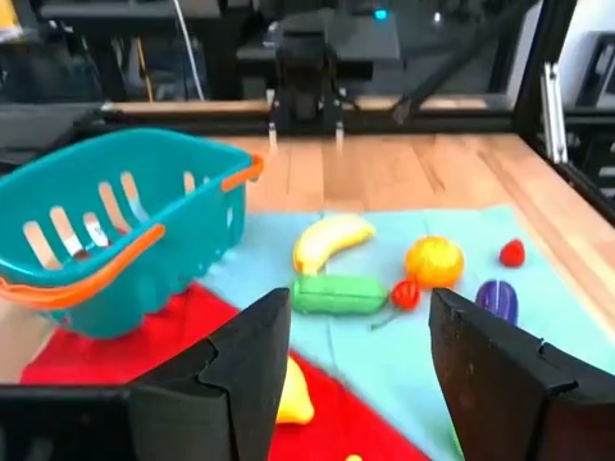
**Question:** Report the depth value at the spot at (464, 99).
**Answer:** Approx. 75.6 centimetres

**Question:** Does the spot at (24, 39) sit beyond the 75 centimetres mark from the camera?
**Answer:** Yep

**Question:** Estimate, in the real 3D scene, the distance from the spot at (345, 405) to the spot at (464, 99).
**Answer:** Approx. 65.6 centimetres

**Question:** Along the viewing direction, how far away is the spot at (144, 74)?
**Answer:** Approx. 223.9 centimetres

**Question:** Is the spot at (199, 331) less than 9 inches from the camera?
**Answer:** Nope

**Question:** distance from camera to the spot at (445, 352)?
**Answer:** Approx. 9.1 centimetres

